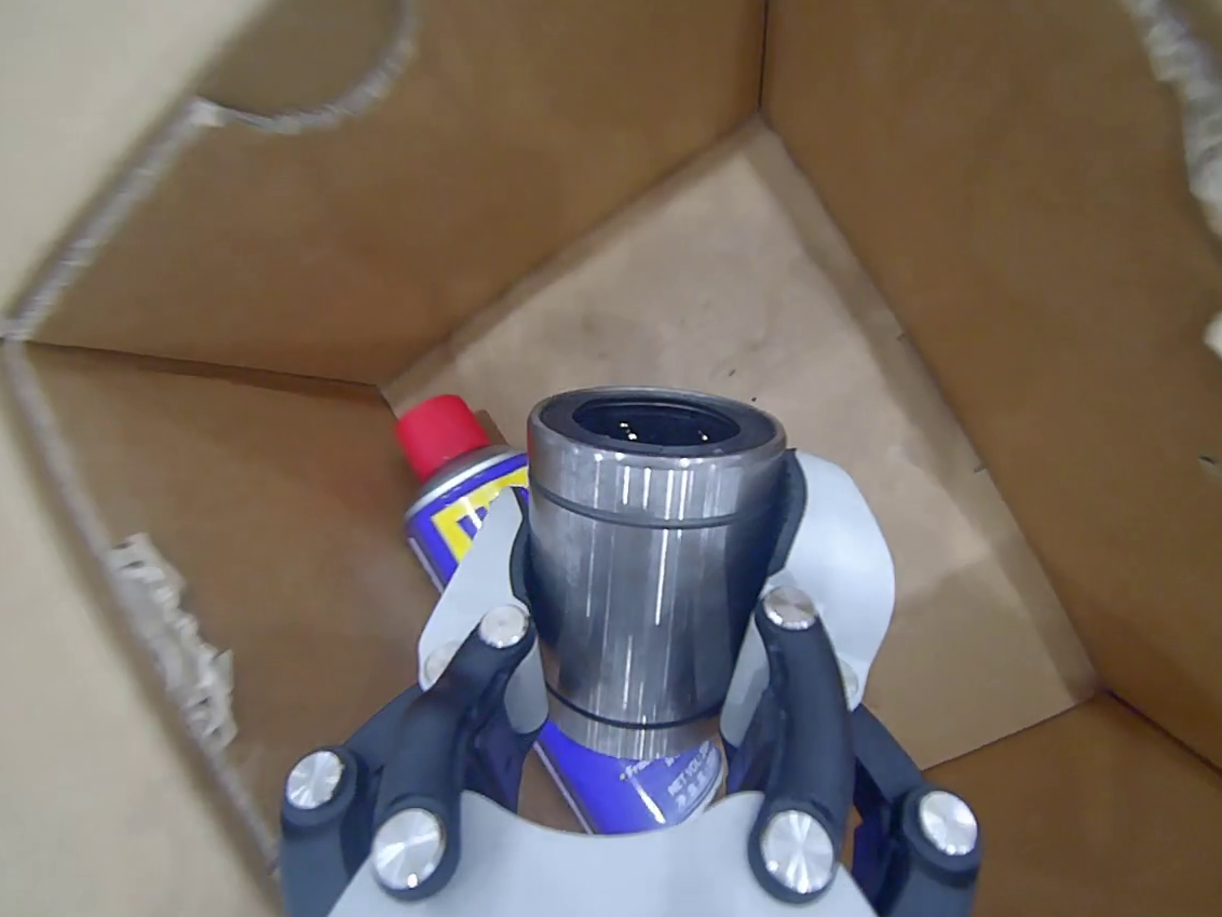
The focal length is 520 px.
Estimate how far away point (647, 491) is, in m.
0.081
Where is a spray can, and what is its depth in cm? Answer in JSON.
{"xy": [460, 468], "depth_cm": 19.4}
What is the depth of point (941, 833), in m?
0.064
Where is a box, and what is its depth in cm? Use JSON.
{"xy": [887, 199], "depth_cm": 16.2}
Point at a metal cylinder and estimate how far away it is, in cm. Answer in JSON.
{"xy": [652, 488], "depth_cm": 8.1}
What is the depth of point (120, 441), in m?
0.132
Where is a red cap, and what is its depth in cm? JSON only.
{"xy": [442, 429], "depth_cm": 20.8}
